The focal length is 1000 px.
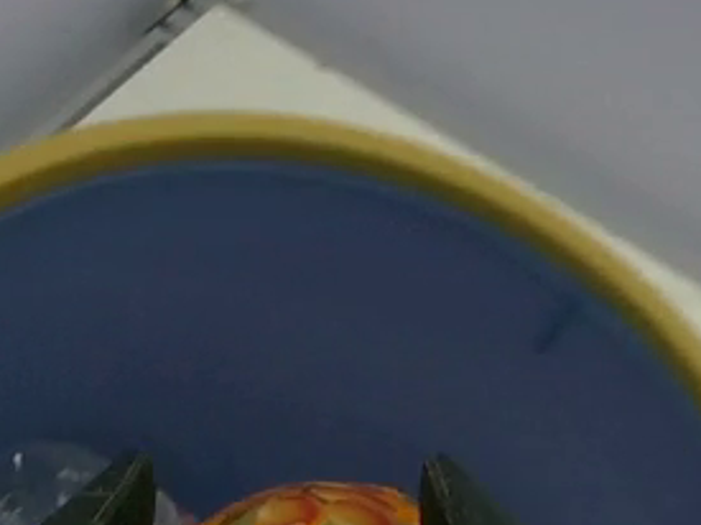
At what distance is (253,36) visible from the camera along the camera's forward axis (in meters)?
0.729

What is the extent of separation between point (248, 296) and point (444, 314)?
64 millimetres

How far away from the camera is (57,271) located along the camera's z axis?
28.1cm

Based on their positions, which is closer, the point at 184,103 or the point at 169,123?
the point at 169,123

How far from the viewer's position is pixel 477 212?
0.287 m

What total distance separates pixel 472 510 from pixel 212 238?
0.651ft

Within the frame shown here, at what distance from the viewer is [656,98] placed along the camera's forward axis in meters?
0.652

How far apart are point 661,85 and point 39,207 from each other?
0.484 metres

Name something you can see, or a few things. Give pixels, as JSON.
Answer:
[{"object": "crumpled clear bottle", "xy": [11, 503]}]

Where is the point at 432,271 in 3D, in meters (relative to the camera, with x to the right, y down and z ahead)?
(0.025, 0.003, 0.305)

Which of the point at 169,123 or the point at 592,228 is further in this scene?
the point at 592,228

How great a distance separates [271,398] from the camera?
1.168ft

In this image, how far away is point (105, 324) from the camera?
1.011 ft

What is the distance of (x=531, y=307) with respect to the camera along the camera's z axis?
0.294 meters

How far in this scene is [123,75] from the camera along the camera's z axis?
676 mm

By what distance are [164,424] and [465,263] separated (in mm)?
129

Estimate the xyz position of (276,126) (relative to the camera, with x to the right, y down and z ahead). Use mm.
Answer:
(-21, -37, 281)

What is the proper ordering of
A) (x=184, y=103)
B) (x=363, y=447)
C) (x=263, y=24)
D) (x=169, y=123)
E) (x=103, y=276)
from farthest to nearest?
(x=263, y=24), (x=184, y=103), (x=363, y=447), (x=103, y=276), (x=169, y=123)
